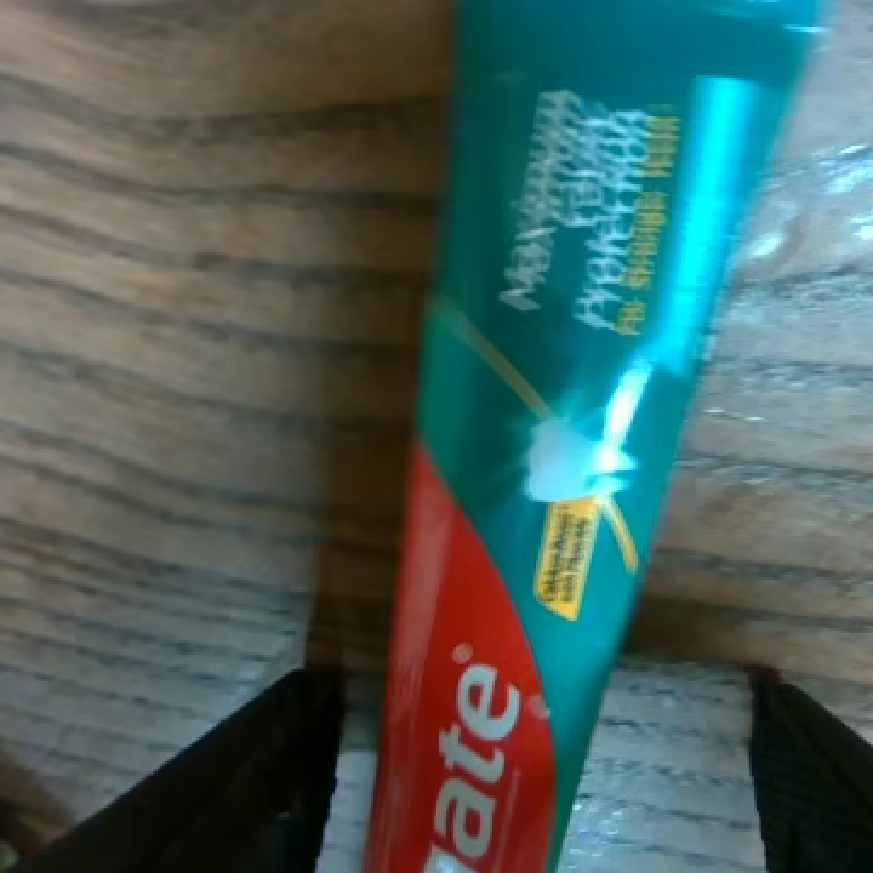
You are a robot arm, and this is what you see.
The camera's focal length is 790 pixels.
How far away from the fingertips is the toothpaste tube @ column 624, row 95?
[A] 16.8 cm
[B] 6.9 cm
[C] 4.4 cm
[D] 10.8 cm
B
